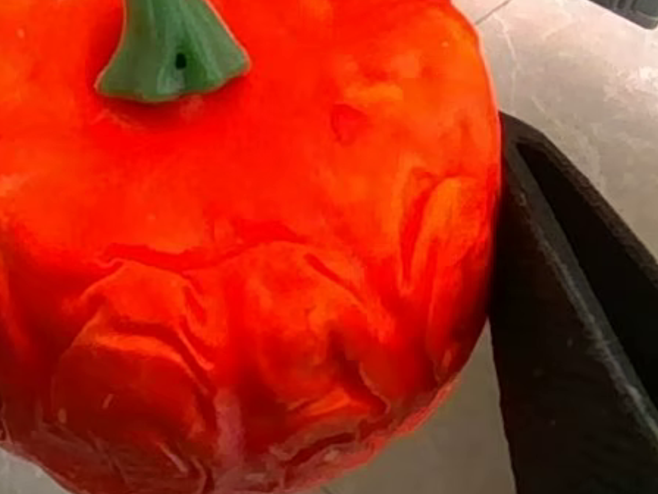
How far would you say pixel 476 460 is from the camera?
116.5 cm

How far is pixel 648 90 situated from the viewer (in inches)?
65.82

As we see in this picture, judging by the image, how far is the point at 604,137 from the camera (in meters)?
1.569

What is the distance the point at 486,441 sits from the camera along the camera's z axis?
1.177 m
